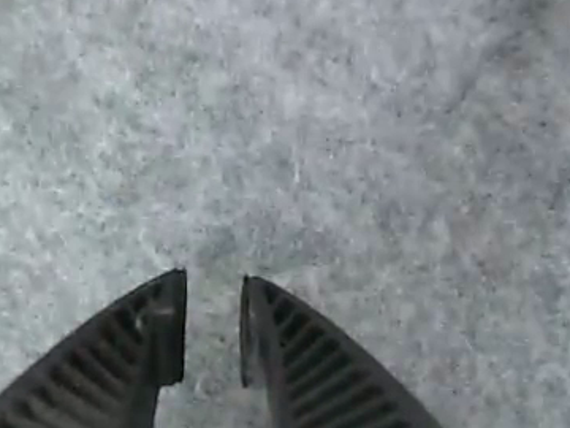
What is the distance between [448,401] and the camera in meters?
0.15

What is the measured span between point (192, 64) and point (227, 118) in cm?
1.3

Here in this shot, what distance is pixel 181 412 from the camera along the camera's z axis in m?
0.14

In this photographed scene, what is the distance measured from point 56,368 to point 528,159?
0.341 ft

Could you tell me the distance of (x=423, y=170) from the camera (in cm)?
15.0

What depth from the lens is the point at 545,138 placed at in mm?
153

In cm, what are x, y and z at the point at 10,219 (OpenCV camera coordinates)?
(-5.4, 0.1, 14.0)

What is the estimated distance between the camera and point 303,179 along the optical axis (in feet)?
0.48

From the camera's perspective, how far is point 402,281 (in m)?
0.15

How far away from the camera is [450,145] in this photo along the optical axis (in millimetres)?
150

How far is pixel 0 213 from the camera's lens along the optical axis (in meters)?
0.14

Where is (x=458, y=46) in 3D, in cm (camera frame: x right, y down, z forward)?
(3.7, -3.6, 15.2)

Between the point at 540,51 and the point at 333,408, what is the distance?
97mm

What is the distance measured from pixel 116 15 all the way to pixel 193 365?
73 mm

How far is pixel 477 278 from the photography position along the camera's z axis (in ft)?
0.49

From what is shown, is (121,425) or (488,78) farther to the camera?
(488,78)

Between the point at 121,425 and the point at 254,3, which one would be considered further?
the point at 254,3

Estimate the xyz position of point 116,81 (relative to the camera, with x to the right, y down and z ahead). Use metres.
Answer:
(-0.034, -0.027, 0.144)

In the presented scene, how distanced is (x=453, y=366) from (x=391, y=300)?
0.060ft

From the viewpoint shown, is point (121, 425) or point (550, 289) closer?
point (121, 425)

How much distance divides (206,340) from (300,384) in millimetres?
45
